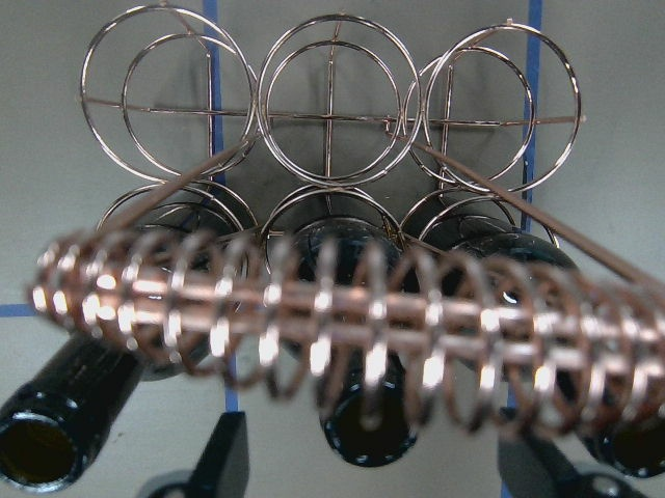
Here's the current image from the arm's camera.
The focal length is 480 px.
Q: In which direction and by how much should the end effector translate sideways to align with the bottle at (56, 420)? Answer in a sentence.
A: Lining my fingers up with the bottle at (56, 420) takes a sideways move of 3.2 inches left.
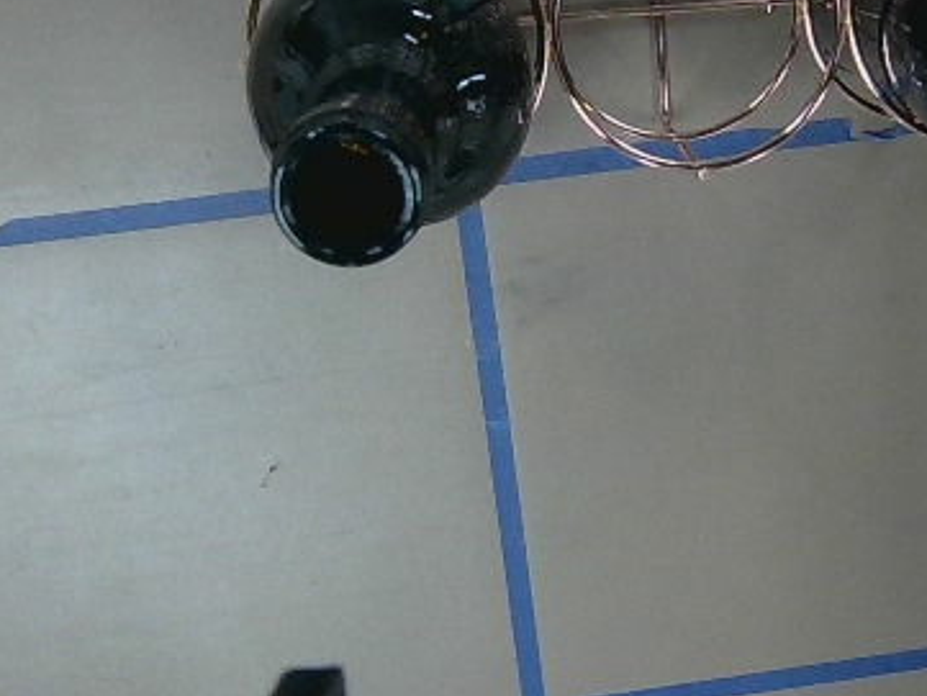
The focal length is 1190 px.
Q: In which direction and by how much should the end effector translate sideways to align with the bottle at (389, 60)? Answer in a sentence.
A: Lining my fingers up with the bottle at (389, 60) takes a sideways move of 2.4 inches left.
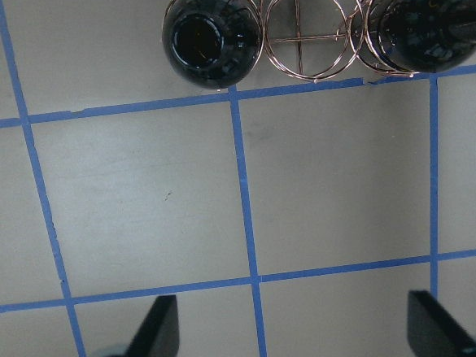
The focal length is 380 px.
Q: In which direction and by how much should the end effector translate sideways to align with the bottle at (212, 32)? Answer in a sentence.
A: Lining my fingers up with the bottle at (212, 32) takes a sideways move of 1.4 inches left.
